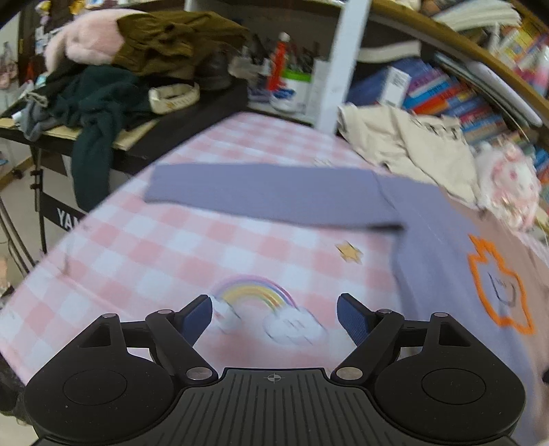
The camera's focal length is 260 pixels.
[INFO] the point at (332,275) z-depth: 8.8 inches
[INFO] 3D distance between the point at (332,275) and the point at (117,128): 13.9 inches
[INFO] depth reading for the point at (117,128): 11.9 inches
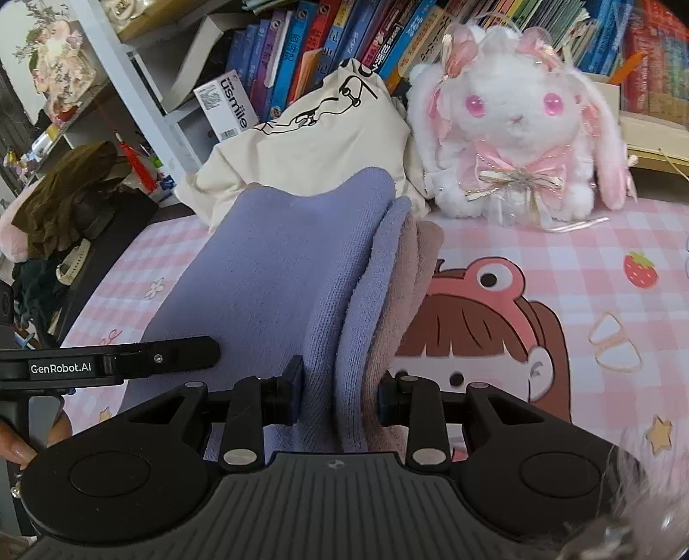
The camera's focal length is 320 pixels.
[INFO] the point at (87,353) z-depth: 4.3 inches
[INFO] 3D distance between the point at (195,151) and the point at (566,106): 20.0 inches
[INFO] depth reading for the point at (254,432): 2.6 inches
